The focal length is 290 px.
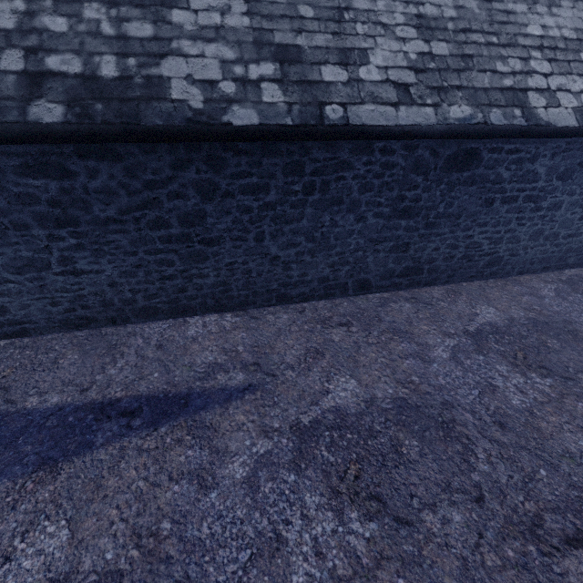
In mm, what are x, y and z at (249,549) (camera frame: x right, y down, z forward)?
(-370, 2253, 2543)

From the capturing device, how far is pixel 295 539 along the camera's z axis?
261 centimetres

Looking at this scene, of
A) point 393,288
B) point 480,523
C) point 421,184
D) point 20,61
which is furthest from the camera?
point 393,288

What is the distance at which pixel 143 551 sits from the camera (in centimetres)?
252

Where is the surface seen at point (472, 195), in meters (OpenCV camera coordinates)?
(3.06, -1.63, 4.93)

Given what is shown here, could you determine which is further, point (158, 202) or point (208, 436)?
point (158, 202)

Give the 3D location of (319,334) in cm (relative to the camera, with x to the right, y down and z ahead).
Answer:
(45, 70, 475)

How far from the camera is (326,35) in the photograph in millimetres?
3949

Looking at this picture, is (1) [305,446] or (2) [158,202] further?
(2) [158,202]

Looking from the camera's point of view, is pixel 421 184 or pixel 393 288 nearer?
pixel 421 184

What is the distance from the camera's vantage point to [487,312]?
209 inches

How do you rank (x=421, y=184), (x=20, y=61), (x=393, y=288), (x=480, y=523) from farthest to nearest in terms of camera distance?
(x=393, y=288) → (x=421, y=184) → (x=20, y=61) → (x=480, y=523)

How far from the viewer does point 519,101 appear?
171 inches

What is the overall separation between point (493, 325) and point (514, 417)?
1853mm

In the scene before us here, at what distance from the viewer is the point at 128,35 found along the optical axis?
3.42 m

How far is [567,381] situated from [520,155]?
352cm

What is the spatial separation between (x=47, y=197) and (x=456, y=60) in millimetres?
5897

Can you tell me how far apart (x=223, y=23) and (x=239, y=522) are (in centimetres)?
564

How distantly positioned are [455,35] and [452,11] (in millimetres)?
452

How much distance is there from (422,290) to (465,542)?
4.10 metres

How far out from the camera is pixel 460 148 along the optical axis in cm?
441

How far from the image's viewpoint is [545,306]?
5512 mm

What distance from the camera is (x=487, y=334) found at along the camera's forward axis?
4840 mm
